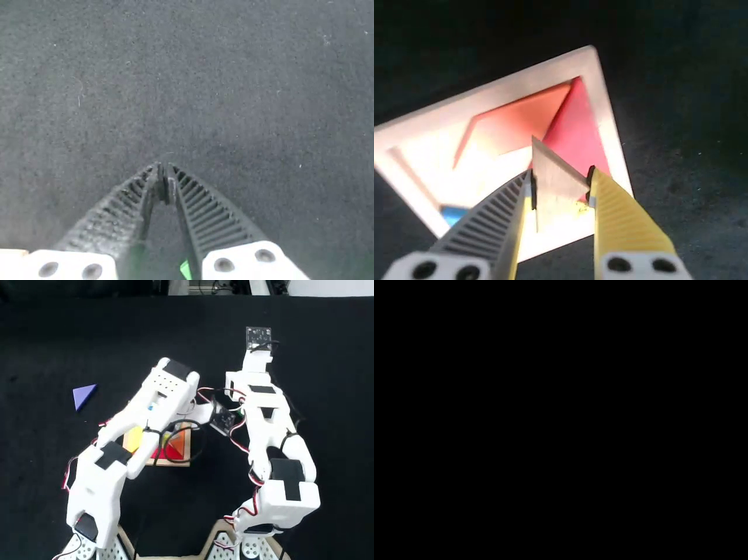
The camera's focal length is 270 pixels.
If I drew a straight line from the square wooden tray at pixel [602, 111] to point [660, 162], how long would it be?
A: 11.4 cm
B: 5.9 cm
Answer: B
Find the depth of point [660, 162].
A: 34.7 cm
B: 8.3 cm
C: 70.8 cm
D: 17.0 cm
Answer: D
How far from point [400, 168] is point [648, 166]?
A: 29.5 cm
B: 20.6 cm
C: 14.4 cm
Answer: C
I'm wondering how far point [468, 129] is from point [448, 48].
A: 4.0 cm
B: 5.9 cm
Answer: A
Depth estimate for the square wooden tray at pixel [602, 111], please.
A: 4.8 cm
B: 14.2 cm
C: 24.5 cm
D: 8.3 cm
Answer: B
distance camera point [468, 129]
A: 13.7 cm
B: 8.4 cm
Answer: A
